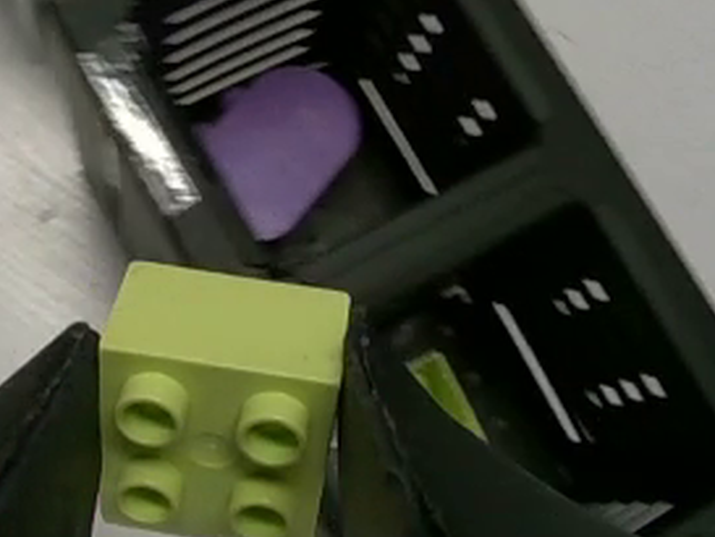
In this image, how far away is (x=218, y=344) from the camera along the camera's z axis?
13.8cm

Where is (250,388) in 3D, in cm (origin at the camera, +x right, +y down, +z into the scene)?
(-1.5, 1.6, 13.6)

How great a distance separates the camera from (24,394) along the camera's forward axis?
0.111 m

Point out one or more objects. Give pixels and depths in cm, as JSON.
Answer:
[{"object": "black box", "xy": [580, 155], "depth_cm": 25.3}, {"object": "purple rounded brick", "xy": [281, 148], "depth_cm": 31.3}, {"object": "lime brick", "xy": [226, 409], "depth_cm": 13.9}]

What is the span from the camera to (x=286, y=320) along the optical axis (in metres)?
0.144

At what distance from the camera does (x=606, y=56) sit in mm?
411

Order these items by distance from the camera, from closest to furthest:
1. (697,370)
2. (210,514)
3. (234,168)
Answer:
1. (210,514)
2. (697,370)
3. (234,168)

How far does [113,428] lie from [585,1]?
32.8 cm

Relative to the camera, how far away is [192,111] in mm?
326

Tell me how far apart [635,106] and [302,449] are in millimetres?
306

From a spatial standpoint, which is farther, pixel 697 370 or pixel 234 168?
pixel 234 168

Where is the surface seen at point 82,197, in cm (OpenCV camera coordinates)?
(-9.8, -2.5, 35.8)

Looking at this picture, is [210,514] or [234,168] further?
[234,168]

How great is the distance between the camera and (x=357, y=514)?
0.363 ft

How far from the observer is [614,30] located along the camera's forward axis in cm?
41.4

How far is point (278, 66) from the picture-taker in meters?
0.336

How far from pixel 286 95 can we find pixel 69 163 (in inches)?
3.64
